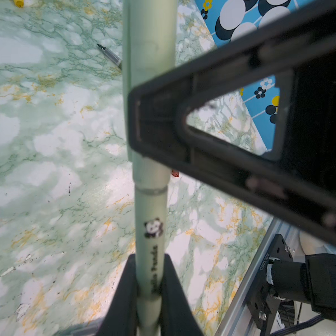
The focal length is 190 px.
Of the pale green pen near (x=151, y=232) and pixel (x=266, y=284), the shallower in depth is the pale green pen near (x=151, y=232).
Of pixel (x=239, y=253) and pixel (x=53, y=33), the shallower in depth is pixel (x=53, y=33).
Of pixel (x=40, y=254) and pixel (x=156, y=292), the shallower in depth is pixel (x=156, y=292).
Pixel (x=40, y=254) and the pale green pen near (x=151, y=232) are 18.4 centimeters apart.
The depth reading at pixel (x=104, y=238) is 22.9 centimeters.
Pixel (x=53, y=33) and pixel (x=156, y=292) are 32.5 centimeters apart.
